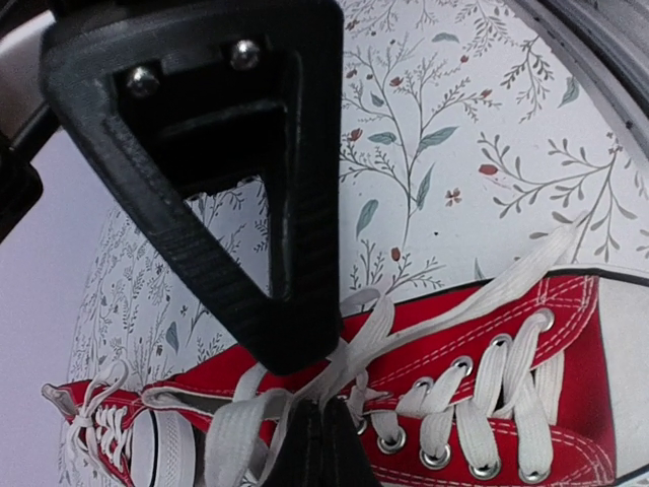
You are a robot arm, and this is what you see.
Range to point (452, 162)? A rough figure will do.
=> 19 cm.
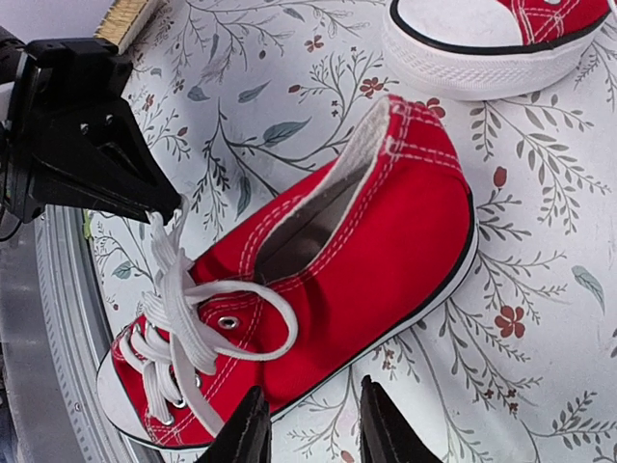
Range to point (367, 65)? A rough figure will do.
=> 17 cm.
